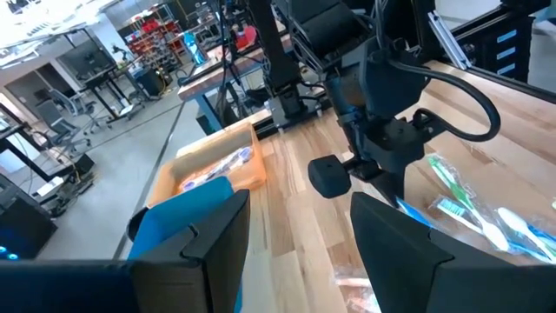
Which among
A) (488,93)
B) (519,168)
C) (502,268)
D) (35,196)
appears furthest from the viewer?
(35,196)

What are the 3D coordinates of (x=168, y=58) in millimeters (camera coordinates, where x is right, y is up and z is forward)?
(-2144, 1926, 5375)

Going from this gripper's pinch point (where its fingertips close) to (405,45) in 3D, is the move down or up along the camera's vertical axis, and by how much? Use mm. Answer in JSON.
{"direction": "up", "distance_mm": 126}

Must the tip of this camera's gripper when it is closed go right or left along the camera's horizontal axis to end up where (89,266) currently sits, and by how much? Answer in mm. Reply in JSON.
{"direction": "left", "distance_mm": 34}

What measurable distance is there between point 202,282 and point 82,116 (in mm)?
6202

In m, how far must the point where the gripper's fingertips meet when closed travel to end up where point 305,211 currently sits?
0.370

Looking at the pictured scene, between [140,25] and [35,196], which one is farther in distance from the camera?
[140,25]

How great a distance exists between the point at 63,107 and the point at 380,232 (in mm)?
6132

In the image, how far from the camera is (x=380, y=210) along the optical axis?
3.39 inches

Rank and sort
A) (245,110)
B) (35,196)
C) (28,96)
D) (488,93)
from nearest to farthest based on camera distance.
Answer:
(488,93) → (245,110) → (35,196) → (28,96)

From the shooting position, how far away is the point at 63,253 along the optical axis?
255.5cm

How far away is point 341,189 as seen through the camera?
0.351 metres

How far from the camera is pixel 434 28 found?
62.9 cm

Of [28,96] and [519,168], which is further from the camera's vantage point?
[28,96]

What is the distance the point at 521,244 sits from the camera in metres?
0.289

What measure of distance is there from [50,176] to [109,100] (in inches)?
81.70

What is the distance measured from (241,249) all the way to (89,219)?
136.47 inches

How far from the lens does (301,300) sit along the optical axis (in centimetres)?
35.3

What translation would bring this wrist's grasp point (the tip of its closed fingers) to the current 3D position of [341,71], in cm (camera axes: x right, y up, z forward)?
(5.8, 11.4, 19.7)

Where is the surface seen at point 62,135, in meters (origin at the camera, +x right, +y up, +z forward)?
(-3.623, 0.398, 4.651)

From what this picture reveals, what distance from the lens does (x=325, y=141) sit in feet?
2.008

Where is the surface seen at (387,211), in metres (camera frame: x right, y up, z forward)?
(0.033, -0.016, 0.085)

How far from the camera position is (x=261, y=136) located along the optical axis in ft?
2.452

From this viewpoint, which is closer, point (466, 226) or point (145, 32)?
point (466, 226)

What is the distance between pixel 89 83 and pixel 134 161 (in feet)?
7.876

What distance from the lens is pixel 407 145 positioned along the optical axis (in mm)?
293

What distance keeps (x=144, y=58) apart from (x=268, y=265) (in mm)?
5768
